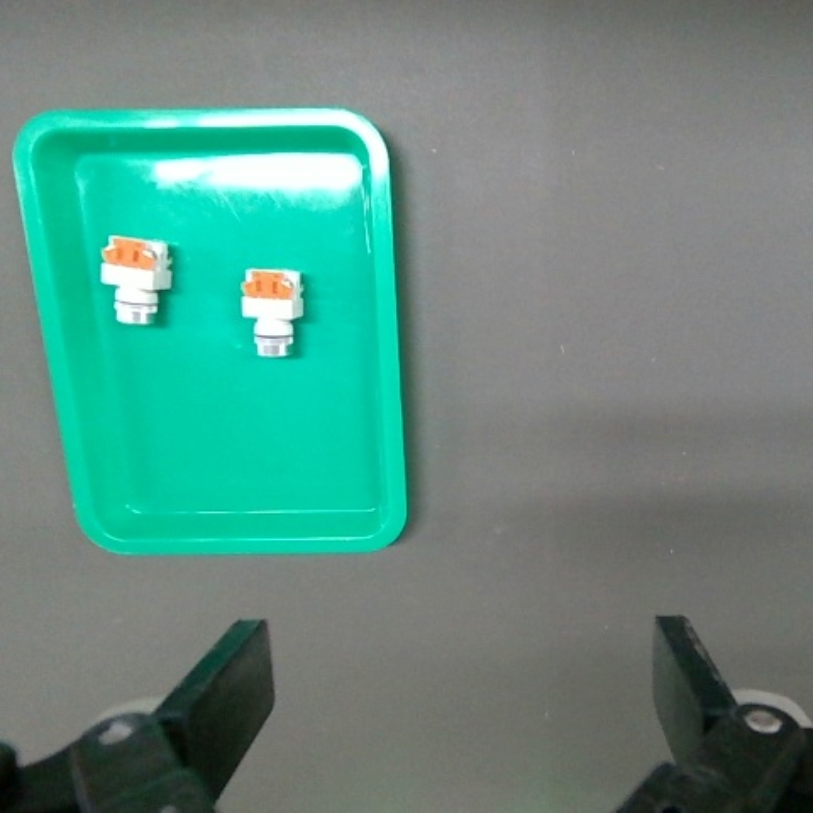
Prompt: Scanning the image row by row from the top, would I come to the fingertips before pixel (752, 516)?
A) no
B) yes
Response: A)

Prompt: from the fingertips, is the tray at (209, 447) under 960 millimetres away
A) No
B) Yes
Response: B)

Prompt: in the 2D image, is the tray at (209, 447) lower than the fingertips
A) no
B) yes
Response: A)

